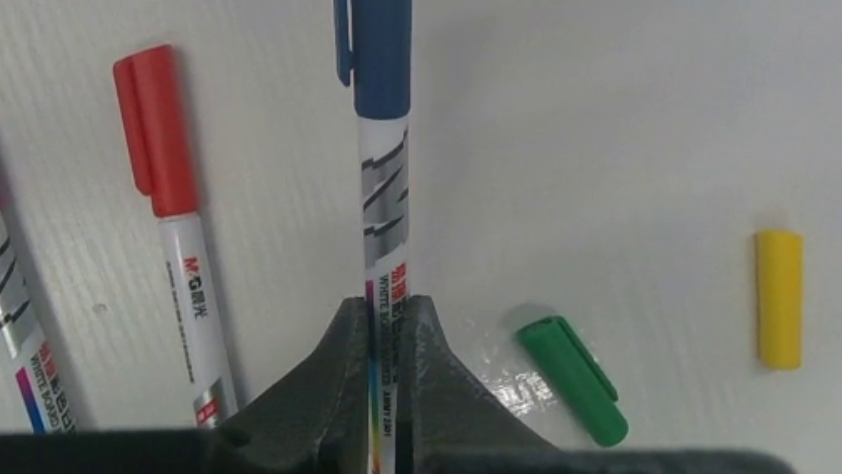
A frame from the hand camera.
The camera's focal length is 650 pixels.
The overall length of the yellow cap at (779, 249) works out to 41mm.
The Euclidean distance from the red cap at (145, 77) to the green cap at (564, 361) measures 128mm.
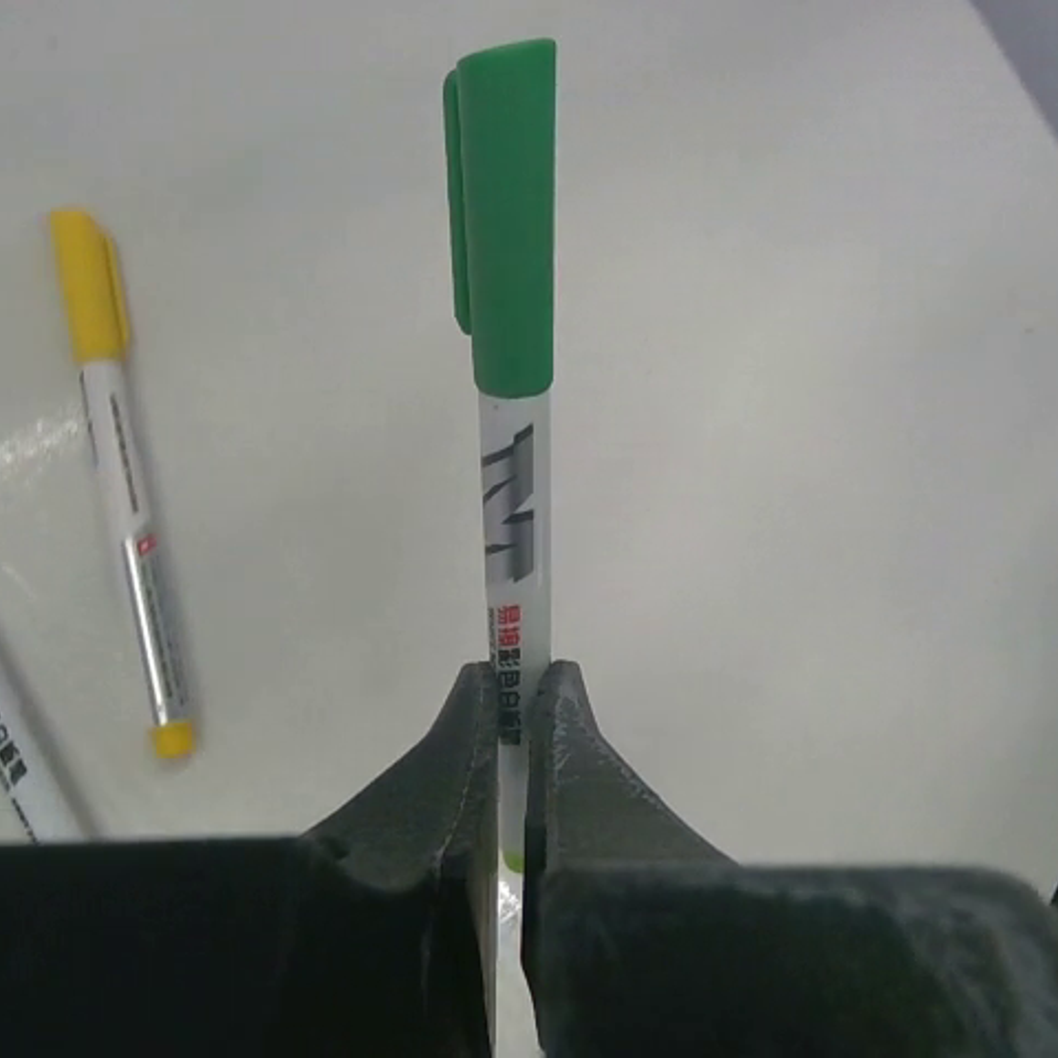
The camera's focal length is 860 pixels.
The Euclidean distance from the yellow cap at (89, 274) to the green cap at (501, 89) measures 167mm.
